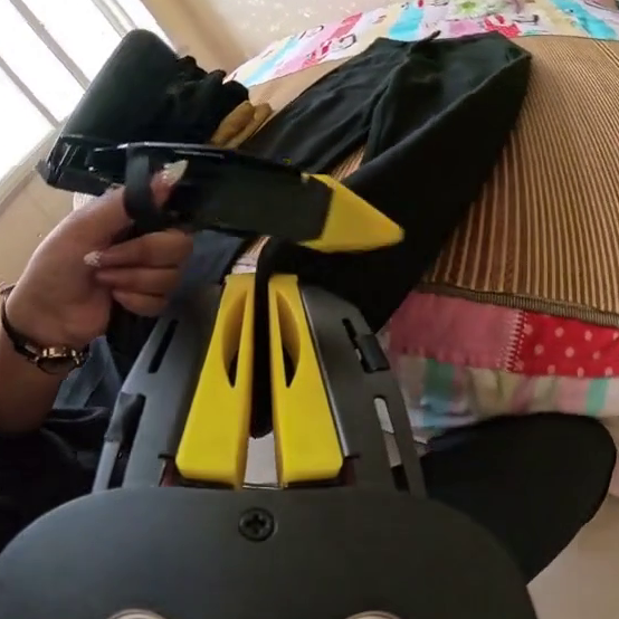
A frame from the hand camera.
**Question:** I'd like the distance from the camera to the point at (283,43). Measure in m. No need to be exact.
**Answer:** It's roughly 1.30 meters from the lens.

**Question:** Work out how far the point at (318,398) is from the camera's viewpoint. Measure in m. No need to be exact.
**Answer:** The point at (318,398) sits about 0.08 meters away.

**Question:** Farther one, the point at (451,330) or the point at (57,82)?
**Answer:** The point at (57,82) is the farther one.

